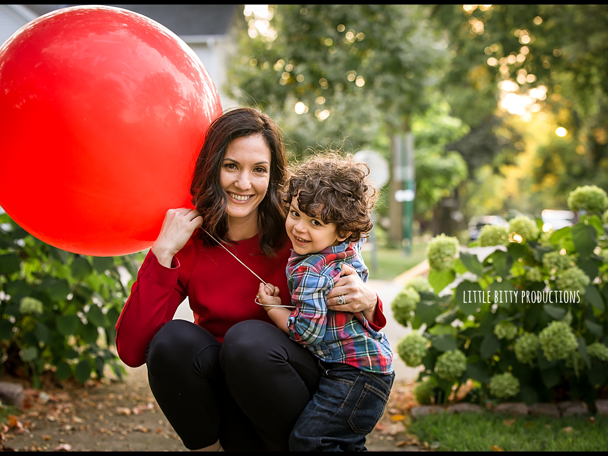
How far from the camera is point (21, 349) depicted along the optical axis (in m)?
3.61

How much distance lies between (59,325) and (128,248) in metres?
1.75

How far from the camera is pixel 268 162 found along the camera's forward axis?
1.86m

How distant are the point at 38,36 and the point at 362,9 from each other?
337 inches

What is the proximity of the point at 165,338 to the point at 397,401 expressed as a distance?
2.45 m

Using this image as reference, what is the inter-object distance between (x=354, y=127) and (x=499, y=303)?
9.55 m

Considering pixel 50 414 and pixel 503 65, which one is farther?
pixel 503 65

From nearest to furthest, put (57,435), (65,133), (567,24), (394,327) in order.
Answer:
1. (65,133)
2. (57,435)
3. (394,327)
4. (567,24)

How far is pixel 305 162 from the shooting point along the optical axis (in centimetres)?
190

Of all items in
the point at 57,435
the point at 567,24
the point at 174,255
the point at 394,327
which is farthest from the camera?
the point at 567,24

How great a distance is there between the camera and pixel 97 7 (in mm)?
1796

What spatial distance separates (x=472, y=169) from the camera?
90.2 ft

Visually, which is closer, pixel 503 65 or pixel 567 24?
pixel 567 24

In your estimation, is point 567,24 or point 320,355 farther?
point 567,24

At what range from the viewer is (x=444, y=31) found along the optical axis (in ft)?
36.9

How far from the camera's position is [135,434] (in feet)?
10.0

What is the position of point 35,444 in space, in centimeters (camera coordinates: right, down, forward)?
(-141, 113, 278)

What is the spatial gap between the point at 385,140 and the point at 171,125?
742 inches

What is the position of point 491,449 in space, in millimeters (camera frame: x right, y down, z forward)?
(931, 1097, 2645)

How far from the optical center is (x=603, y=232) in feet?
9.94

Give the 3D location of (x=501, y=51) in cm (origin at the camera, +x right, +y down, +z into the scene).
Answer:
(367, -329, 993)

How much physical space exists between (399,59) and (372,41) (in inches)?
23.3

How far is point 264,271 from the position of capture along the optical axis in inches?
75.8
